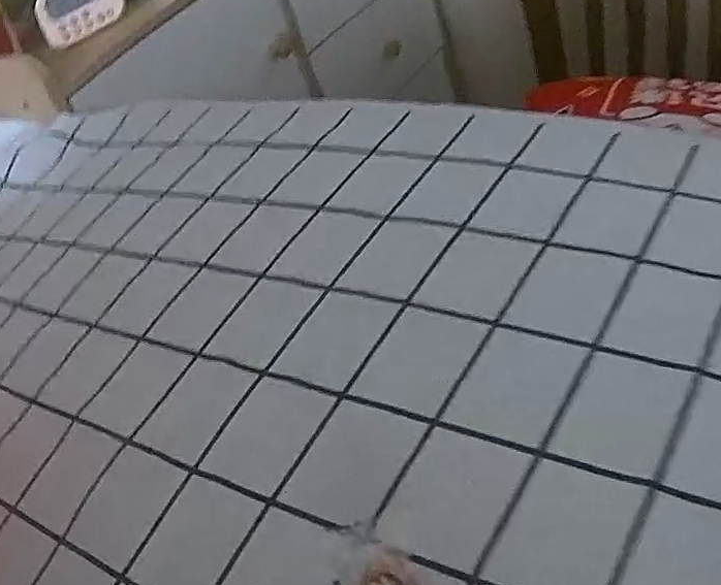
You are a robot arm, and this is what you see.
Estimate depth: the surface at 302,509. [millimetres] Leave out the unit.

243

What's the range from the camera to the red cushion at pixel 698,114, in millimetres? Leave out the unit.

639

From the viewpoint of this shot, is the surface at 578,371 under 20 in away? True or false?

true

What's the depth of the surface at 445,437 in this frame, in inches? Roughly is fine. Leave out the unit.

10

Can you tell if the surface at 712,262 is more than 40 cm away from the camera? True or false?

false

